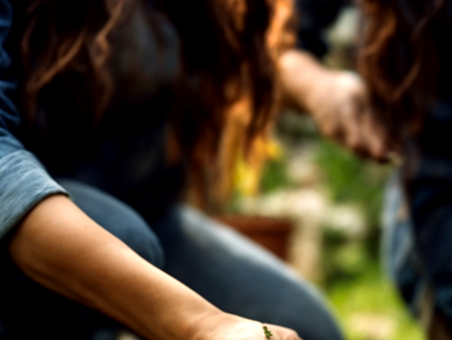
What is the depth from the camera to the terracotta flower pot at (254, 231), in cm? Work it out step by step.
Edges: (217, 217), (289, 260)
Actual span parallel to the image plane: about 30.6 cm
Span in pixels = sqrt((289 - 217)^2 + (260 - 217)^2) = 84 px
Focal length: about 1010 px
Distance = focal length * actual span / span in pixels = 1010 * 30.6 / 84 = 367.9 cm
